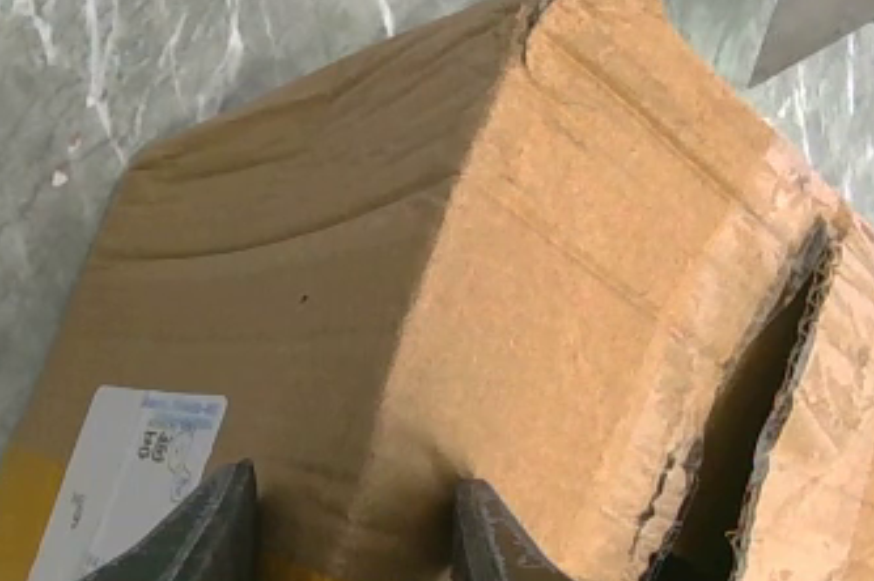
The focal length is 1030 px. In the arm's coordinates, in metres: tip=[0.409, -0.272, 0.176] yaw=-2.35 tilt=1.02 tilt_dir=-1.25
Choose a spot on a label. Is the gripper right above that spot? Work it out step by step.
Label: at (147, 440)
Going straight down, the gripper lands at: (356, 497)
Offset right in the picture ≈ -0.010 m
Offset up in the picture ≈ 0.004 m
Picture right, in the arm's axes = (cos(yaw), sin(yaw)) = (cos(-2.35), sin(-2.35)) = (-0.703, -0.711)
Picture up, in the arm's axes = (-sin(yaw), cos(yaw)) = (0.711, -0.703)
Move = offset right × picture right + offset up × picture up = -0.010 × (-0.703, -0.711) + 0.004 × (0.711, -0.703) = (0.010, 0.004) m
Goal = tip + move = (0.409, -0.272) + (0.010, 0.004) = (0.419, -0.268) m
Distance to move = √(0.010² + 0.004²) = 0.011 m
Lined up (within 0.02 m)? 0.011 < 0.02, so yes
